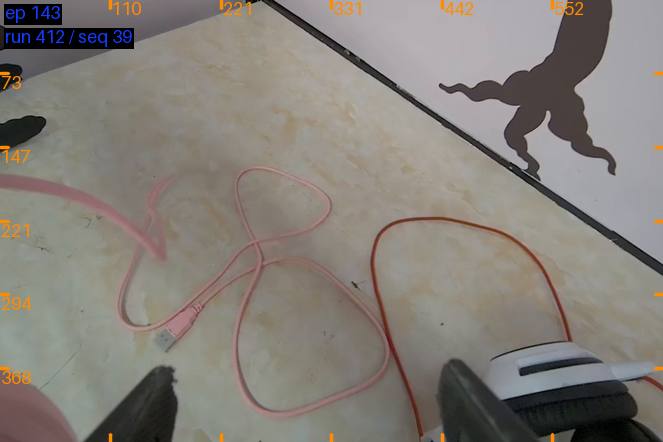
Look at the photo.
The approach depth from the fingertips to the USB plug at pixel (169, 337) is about 0.179 meters.
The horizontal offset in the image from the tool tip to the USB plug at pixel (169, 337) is 0.123 meters left.
